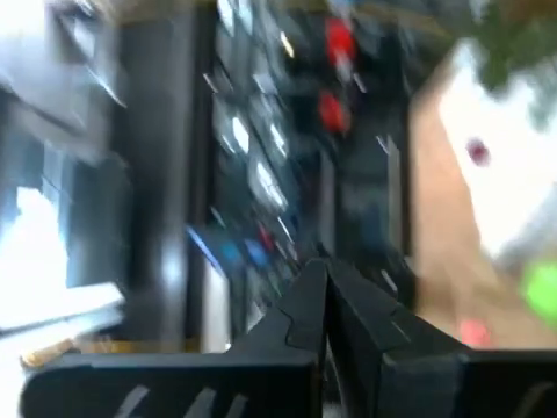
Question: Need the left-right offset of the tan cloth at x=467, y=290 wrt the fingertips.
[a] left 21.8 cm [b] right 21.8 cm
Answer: [b]

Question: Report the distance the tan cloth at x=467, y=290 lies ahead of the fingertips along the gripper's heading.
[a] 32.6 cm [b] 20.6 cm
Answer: [a]

